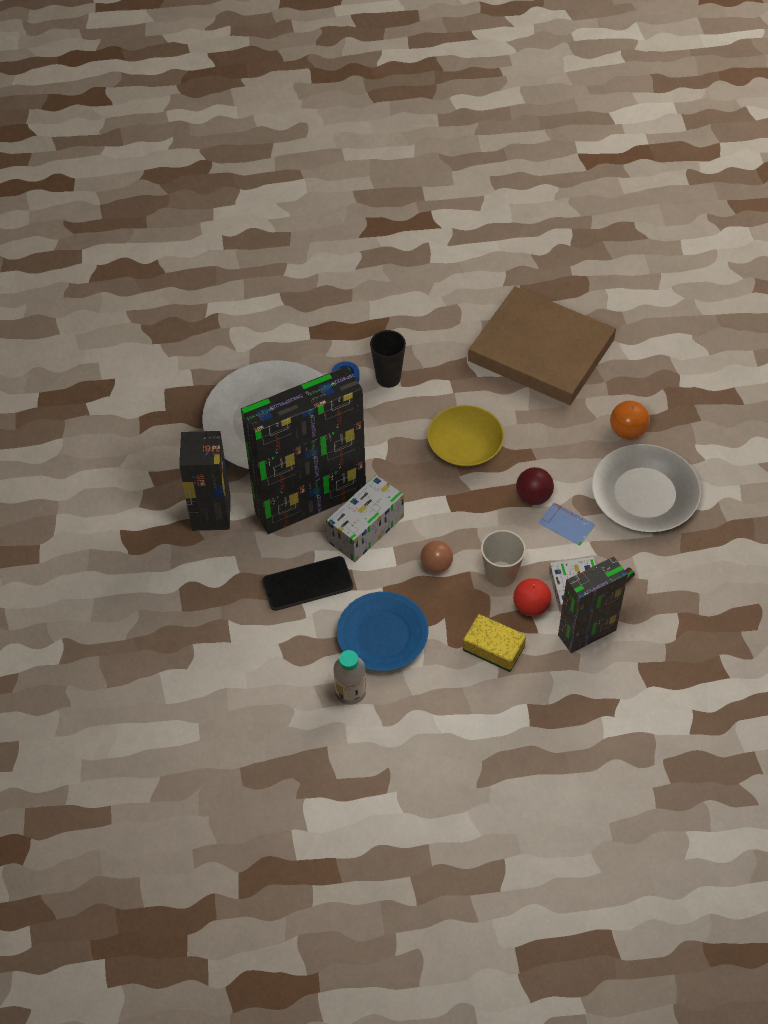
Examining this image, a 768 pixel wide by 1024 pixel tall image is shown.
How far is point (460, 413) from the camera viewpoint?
2937mm

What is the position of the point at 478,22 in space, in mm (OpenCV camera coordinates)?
(213, -1103, 3607)

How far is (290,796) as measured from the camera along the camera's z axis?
99.55 inches

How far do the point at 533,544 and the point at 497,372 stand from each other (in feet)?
1.278

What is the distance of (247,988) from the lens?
92.67 inches

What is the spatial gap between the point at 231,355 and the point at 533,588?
0.785 metres

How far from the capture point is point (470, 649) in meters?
2.659

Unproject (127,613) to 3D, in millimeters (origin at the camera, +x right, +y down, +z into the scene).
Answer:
(-437, 173, 2726)

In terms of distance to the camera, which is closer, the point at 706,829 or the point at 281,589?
the point at 706,829

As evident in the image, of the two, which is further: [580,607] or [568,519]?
[568,519]

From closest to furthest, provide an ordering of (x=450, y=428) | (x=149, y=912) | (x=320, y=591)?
(x=149, y=912) < (x=320, y=591) < (x=450, y=428)

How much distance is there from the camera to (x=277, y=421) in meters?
2.586

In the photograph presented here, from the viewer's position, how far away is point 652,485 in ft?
9.387

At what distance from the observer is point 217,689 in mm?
2640

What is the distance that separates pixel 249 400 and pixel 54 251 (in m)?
0.567

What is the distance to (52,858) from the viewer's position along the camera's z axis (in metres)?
2.474

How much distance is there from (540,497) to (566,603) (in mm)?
273
